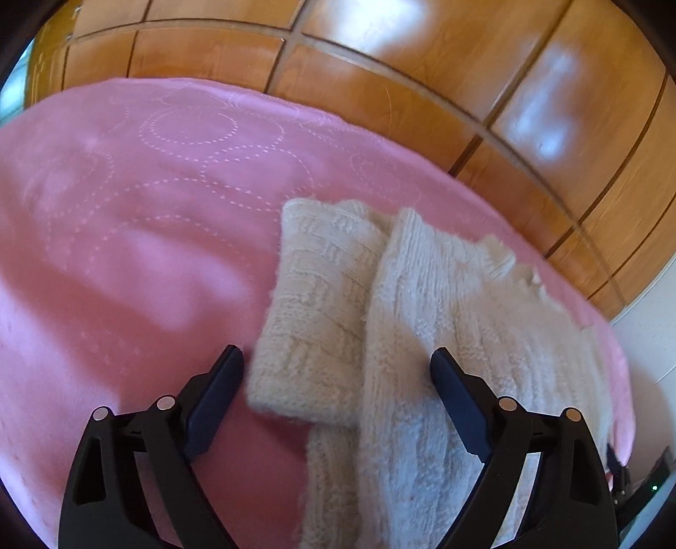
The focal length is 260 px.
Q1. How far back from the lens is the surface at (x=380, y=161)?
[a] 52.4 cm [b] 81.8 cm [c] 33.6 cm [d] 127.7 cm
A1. [c] 33.6 cm

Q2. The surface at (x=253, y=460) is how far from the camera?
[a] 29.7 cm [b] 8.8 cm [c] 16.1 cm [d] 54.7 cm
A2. [b] 8.8 cm

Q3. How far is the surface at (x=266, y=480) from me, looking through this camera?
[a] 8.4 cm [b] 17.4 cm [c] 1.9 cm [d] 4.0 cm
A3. [a] 8.4 cm

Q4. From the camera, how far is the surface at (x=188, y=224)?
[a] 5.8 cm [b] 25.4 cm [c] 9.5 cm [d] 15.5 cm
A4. [d] 15.5 cm

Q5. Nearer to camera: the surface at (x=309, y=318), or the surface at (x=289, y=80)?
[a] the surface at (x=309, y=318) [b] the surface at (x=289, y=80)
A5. [a] the surface at (x=309, y=318)

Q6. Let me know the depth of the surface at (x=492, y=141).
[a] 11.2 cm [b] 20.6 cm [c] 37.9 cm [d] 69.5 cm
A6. [c] 37.9 cm

